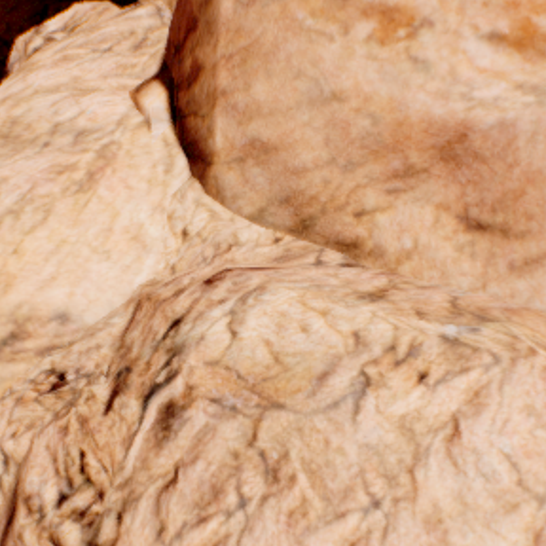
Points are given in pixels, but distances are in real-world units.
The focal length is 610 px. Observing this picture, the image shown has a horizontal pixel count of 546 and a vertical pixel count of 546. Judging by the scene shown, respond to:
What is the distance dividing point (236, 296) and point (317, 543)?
6.10ft

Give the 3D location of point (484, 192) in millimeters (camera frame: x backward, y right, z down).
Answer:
(-4701, 1611, -601)

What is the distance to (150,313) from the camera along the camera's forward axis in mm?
4581

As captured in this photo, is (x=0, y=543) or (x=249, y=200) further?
(x=249, y=200)

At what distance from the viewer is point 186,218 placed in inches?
226

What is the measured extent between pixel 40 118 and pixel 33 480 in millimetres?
4537

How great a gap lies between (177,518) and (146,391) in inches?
39.1

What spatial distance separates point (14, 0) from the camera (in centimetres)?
1742

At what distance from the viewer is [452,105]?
4.74m

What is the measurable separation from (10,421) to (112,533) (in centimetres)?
160

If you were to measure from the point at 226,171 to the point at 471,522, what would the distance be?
12.6 ft

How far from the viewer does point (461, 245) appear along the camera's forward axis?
4790 mm

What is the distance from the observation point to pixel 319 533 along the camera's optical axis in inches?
110

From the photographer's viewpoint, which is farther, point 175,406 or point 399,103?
point 399,103

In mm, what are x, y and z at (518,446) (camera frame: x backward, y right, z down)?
(-2925, 1198, 854)

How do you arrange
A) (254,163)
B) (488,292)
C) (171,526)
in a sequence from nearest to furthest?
1. (171,526)
2. (488,292)
3. (254,163)

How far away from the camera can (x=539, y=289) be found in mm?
4466

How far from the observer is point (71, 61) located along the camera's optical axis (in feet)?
26.7

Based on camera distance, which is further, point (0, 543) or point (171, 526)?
point (0, 543)

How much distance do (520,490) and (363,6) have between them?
3802 millimetres

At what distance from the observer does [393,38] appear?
15.9 ft

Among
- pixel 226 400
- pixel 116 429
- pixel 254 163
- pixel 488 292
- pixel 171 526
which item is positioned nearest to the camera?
pixel 171 526

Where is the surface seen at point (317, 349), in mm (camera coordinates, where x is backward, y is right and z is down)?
(-3564, 261, 462)
